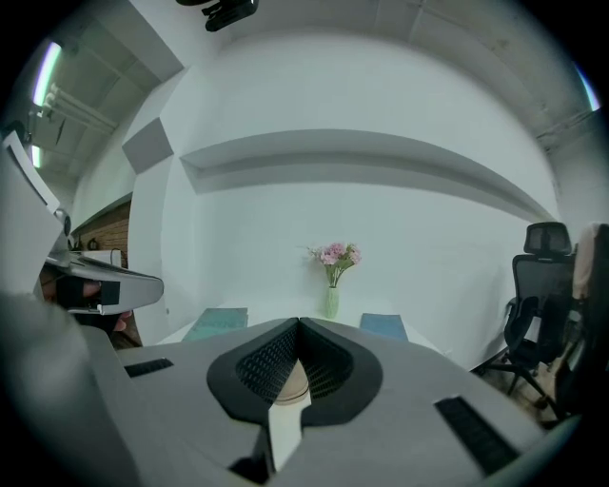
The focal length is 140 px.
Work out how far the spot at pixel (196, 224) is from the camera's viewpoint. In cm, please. 63.6
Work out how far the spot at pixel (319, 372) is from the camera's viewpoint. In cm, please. 7.6
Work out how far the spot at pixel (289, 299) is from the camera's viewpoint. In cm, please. 59.7
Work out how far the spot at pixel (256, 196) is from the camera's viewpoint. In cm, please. 61.0
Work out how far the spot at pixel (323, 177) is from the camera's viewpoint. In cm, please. 58.7
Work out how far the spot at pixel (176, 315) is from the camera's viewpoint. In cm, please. 49.4
